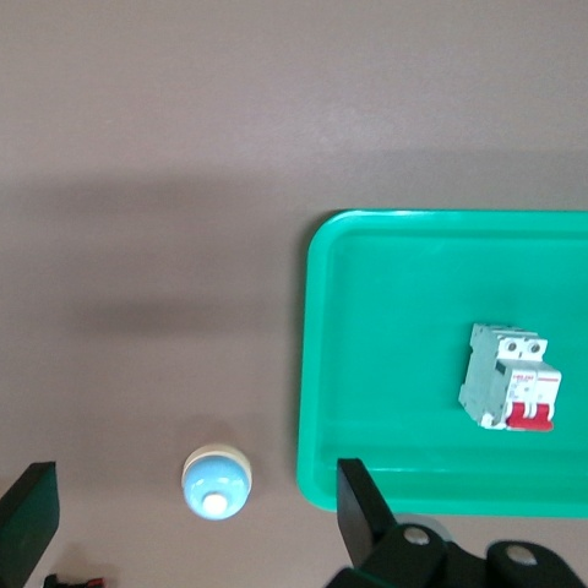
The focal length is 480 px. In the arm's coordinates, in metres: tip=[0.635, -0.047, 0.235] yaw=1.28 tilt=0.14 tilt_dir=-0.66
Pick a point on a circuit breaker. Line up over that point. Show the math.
Circuit breaker: at (512, 376)
Spot straight below the gripper: (227, 295)
Offset right in the picture ≈ 0.207 m
Offset up in the picture ≈ -0.043 m
Picture right, in the arm's axes = (cos(yaw), sin(yaw)) = (cos(1.28), sin(1.28)) = (0.287, 0.958)
Picture up, in the arm's axes = (-sin(yaw), cos(yaw)) = (-0.958, 0.287)
Move = offset right · picture right + offset up · picture up = 0.207 · (0.287, 0.958) + (-0.043) · (-0.958, 0.287) = (0.101, 0.186) m
Goal = tip + move = (0.635, -0.047) + (0.101, 0.186) = (0.736, 0.139) m
Distance to move = √(0.101² + 0.186²) = 0.212 m
Already lined up (within 0.02 m)? 0.212 ≥ 0.02, so no
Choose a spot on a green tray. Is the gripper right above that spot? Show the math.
Green tray: at (386, 366)
Spot straight below the gripper: (227, 295)
Offset right in the picture ≈ 0.137 m
Offset up in the picture ≈ -0.063 m
Picture right, in the arm's axes = (cos(yaw), sin(yaw)) = (cos(1.28), sin(1.28)) = (0.287, 0.958)
Picture up, in the arm's axes = (-sin(yaw), cos(yaw)) = (-0.958, 0.287)
Move = offset right · picture right + offset up · picture up = 0.137 · (0.287, 0.958) + (-0.063) · (-0.958, 0.287) = (0.100, 0.113) m
Goal = tip + move = (0.635, -0.047) + (0.100, 0.113) = (0.735, 0.066) m
Distance to move = √(0.100² + 0.113²) = 0.151 m
Lined up (within 0.02 m)? 0.151 ≥ 0.02, so no
